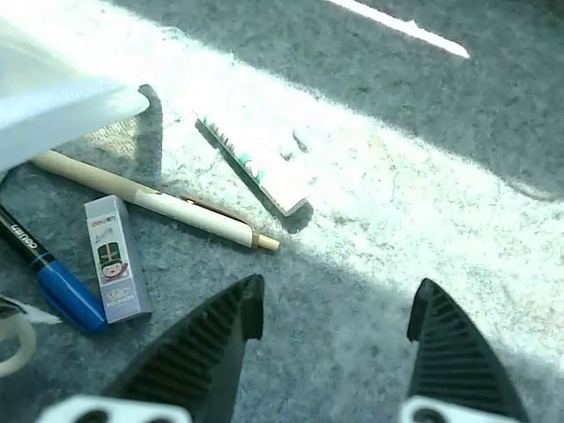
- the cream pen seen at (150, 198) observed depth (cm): 20
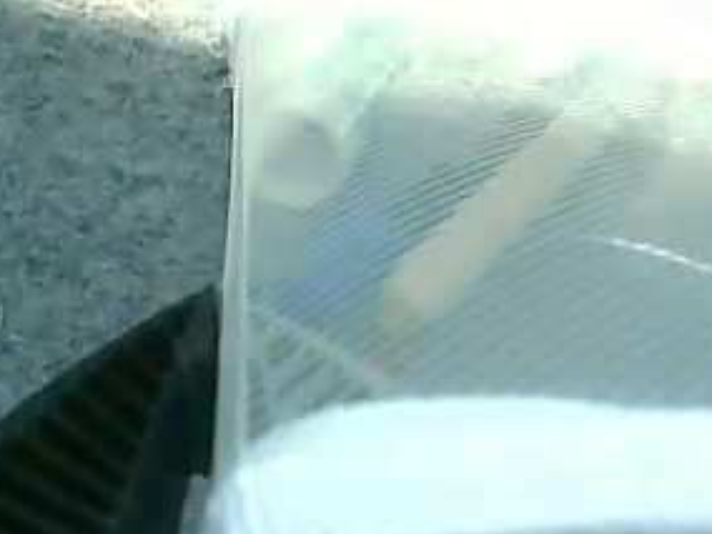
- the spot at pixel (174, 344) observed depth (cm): 13
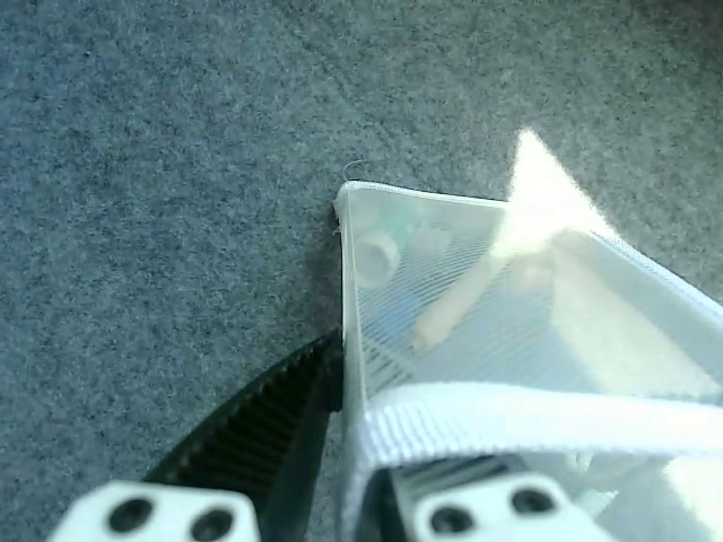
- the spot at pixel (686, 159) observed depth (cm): 30
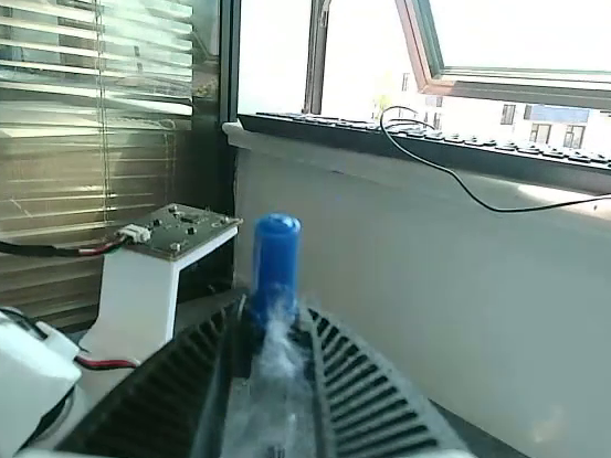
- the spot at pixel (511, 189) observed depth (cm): 42
